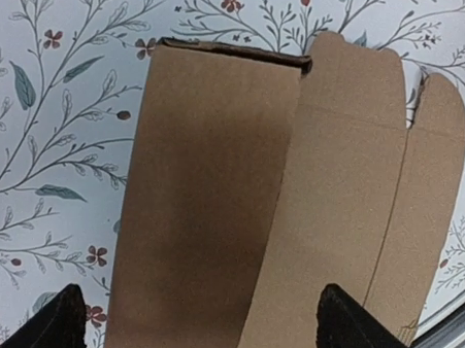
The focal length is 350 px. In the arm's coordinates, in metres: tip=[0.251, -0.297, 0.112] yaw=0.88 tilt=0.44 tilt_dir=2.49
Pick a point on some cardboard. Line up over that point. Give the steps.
Cardboard: pixel (359, 215)
Spot straight below the gripper: (202, 286)
Offset right in the image: about 0.097 m
Offset up in the image: about -0.003 m
Image right, in the arm's axes = (cos(yaw), sin(yaw)) = (cos(0.88), sin(0.88)) = (0.637, 0.771)
Image up, in the arm's axes = (-sin(yaw), cos(yaw)) = (-0.771, 0.637)
Move = offset right * image right + offset up * image up = 0.097 * (0.637, 0.771) + (-0.003) * (-0.771, 0.637) = (0.064, 0.073) m
Target = tip + move = (0.251, -0.297) + (0.064, 0.073) = (0.315, -0.224) m
Distance to move = sqrt(0.064^2 + 0.073^2) = 0.097 m
Lined up before the move (within 0.02 m)? 0.097 >= 0.02, so no
